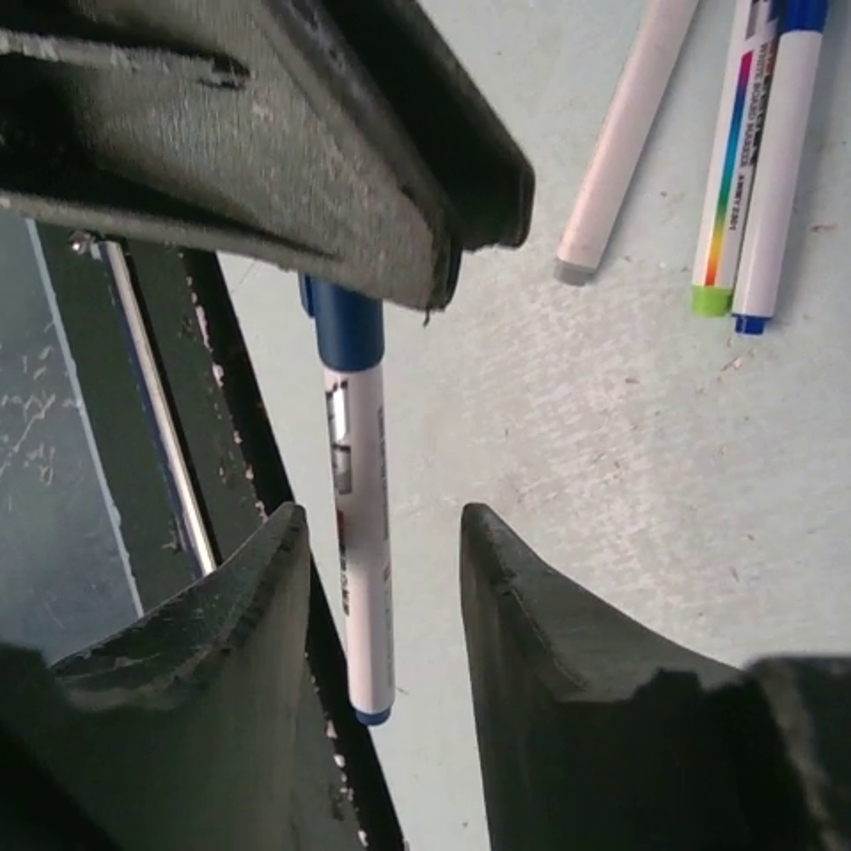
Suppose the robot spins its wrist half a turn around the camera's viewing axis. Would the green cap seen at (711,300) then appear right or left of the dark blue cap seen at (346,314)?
left
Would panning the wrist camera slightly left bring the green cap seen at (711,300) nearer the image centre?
no
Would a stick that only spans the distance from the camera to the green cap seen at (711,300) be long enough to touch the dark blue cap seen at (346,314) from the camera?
yes
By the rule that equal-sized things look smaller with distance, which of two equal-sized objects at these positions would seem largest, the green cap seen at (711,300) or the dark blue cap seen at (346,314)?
the dark blue cap
